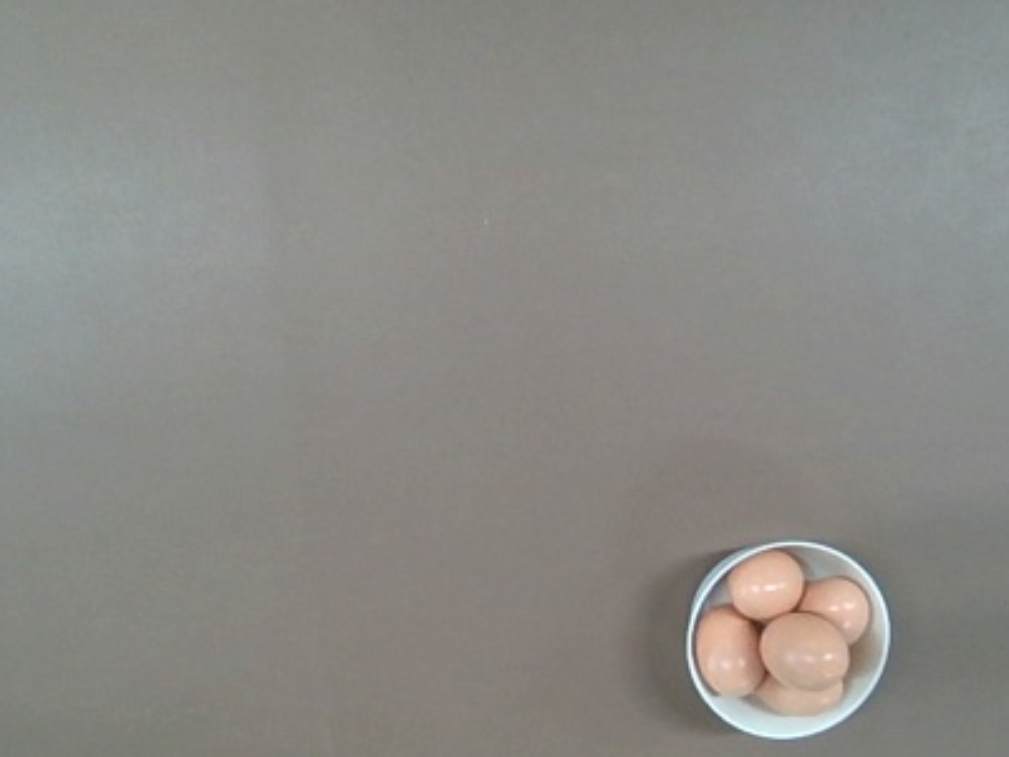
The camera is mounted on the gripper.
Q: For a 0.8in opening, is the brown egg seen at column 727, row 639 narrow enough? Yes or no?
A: no
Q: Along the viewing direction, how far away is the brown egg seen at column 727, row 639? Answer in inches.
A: Depth: 22.3in.
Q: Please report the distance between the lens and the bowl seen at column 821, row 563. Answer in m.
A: 0.583m.
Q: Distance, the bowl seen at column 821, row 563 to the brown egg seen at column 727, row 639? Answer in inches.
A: They're about 3.0in apart.
